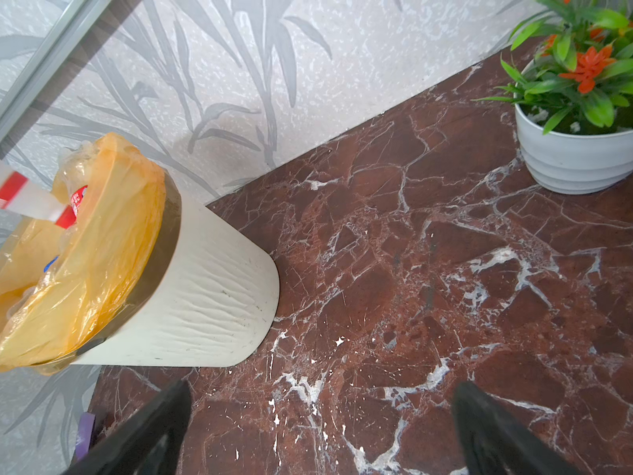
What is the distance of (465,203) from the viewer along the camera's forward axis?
37.3 cm

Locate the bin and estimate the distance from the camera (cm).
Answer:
(201,295), 34.5 cm

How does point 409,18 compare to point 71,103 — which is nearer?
point 409,18

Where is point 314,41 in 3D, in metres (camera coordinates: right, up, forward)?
(-0.004, 0.312, 0.458)

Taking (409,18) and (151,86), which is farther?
(151,86)

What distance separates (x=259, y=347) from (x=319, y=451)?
6.86 inches

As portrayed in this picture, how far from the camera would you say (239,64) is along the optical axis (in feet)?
1.594

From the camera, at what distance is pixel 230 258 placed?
391 mm

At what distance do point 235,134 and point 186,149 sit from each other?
13.2 centimetres

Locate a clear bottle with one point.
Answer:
(0, 193)

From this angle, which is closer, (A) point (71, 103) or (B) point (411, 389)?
(B) point (411, 389)

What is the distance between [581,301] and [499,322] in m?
0.076

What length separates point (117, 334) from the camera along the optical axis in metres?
0.283

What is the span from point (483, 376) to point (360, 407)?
14.9cm

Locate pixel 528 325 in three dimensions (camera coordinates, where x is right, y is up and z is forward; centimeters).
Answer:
(22.8, -8.8, 28.5)

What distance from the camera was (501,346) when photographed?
0.290m

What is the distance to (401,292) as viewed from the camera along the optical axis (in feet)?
1.214

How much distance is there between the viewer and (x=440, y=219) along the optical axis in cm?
38.3

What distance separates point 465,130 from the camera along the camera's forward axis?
420 mm
